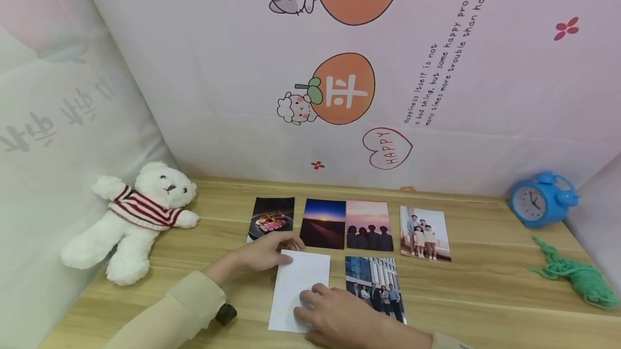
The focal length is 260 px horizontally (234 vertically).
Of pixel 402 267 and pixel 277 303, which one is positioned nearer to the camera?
pixel 277 303

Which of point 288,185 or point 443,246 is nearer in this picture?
point 443,246

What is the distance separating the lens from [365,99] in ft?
1.714

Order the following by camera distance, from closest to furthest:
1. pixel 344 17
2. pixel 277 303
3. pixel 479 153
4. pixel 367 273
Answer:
pixel 344 17 → pixel 277 303 → pixel 367 273 → pixel 479 153

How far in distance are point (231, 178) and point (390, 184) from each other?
436 millimetres

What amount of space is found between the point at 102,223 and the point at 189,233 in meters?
0.166

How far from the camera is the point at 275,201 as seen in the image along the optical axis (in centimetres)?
68.7

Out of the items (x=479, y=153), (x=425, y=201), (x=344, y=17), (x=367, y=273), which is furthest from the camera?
(x=425, y=201)

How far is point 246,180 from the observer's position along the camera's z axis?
29.23 inches

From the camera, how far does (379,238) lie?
0.597 m

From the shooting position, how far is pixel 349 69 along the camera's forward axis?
0.481 m

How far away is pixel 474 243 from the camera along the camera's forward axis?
23.07 inches

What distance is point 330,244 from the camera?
58.1cm

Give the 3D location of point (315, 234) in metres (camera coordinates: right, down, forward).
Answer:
(0.011, 0.152, 0.602)

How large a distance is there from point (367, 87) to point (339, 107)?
0.224 ft

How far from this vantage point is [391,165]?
0.650 metres

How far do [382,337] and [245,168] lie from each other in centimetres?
51.6

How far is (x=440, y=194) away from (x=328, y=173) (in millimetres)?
307

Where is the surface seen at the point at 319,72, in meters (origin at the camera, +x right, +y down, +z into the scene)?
(0.017, -0.211, 0.488)

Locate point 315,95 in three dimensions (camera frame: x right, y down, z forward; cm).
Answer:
(1.0, -17.5, 52.2)

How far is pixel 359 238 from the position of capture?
596 millimetres

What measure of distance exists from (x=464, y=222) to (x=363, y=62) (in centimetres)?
47.2
